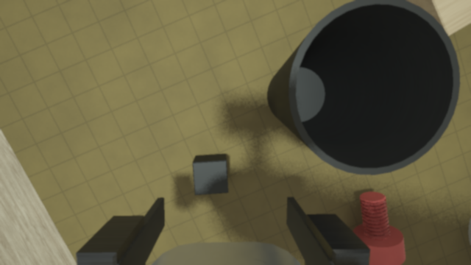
1. Find the offset of the cup from the fingertip point, expressed in the gripper frame. (Unit: m)
Move the gripper 0.090 m right, 0.078 m up and 0.005 m forward.
2. From this vantage point, how far off is the block at (210, 174)? (Unit: m)
I'd say 0.196 m.
3. From the tips of the fingers, how far forward along the approach axis is pixel (232, 164)? (Unit: m)
About 0.064 m along the axis.
4. I need the distance from the fingertips to the bolt. (Unit: m)
Roughly 0.137 m.
